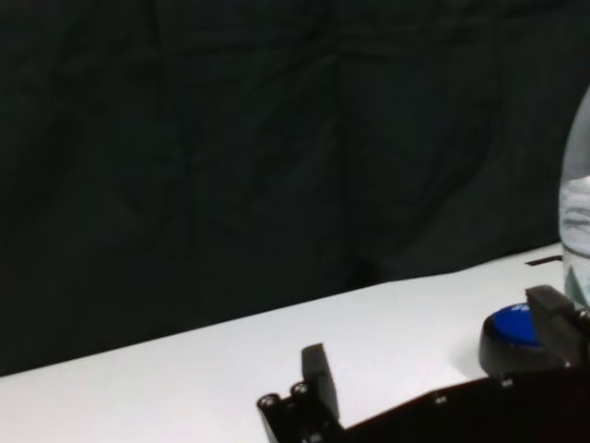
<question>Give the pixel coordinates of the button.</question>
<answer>516,334</answer>
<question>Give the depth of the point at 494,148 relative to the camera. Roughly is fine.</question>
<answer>0.61 m</answer>
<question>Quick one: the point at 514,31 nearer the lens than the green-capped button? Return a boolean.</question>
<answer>I can't find the green-capped button in this picture.</answer>
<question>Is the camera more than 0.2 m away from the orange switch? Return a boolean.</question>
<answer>This photo doesn't show any orange switch.</answer>
